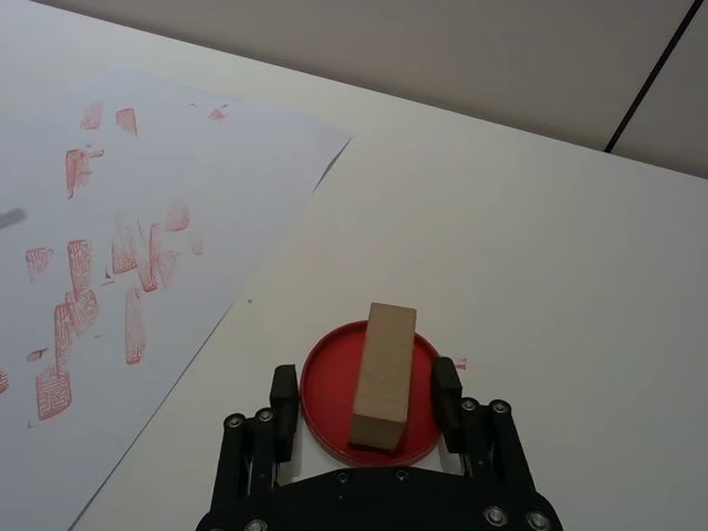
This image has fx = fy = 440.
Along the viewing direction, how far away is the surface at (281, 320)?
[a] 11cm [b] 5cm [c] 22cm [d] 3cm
c
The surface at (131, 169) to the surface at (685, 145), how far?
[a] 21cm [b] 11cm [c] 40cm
c
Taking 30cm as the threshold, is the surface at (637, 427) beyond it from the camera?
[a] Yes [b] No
b
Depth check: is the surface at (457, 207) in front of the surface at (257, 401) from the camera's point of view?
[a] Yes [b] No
b
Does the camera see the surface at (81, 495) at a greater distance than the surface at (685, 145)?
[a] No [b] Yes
a
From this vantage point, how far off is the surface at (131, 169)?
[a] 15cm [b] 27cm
b
